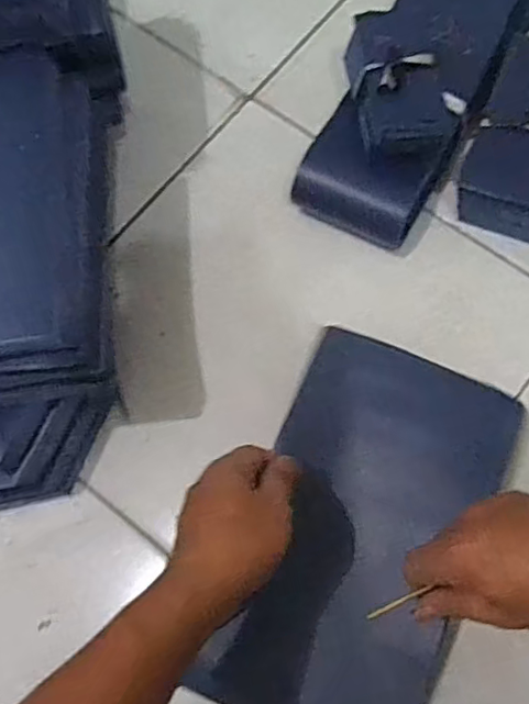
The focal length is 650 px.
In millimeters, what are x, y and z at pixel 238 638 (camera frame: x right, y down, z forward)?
(-18, 211, 471)

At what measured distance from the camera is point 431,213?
0.626 m

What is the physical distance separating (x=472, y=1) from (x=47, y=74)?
1.336ft

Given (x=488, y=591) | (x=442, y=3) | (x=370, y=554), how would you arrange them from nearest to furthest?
(x=488, y=591), (x=370, y=554), (x=442, y=3)

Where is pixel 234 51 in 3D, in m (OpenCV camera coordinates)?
(-0.027, -0.320, 0.727)

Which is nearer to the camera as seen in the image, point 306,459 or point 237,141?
point 306,459

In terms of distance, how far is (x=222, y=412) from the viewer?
1.945ft

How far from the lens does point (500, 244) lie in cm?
60.4

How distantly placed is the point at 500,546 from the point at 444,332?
27.0cm

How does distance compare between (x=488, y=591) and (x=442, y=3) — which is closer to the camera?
(x=488, y=591)

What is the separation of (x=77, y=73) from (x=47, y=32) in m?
0.032

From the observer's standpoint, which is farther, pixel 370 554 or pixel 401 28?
pixel 401 28

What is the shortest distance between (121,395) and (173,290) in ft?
0.364

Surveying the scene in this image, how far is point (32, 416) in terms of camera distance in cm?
52.8

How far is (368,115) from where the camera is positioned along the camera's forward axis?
1.920ft

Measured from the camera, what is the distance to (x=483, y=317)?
584mm

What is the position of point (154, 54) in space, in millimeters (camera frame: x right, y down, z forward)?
(-110, -311, 727)

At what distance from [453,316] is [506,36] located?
28.9 centimetres

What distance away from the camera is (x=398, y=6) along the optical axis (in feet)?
2.109

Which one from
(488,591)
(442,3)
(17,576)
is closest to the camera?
(488,591)

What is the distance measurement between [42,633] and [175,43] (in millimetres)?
596

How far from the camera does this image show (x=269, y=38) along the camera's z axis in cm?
72.8

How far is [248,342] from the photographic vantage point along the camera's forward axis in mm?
612
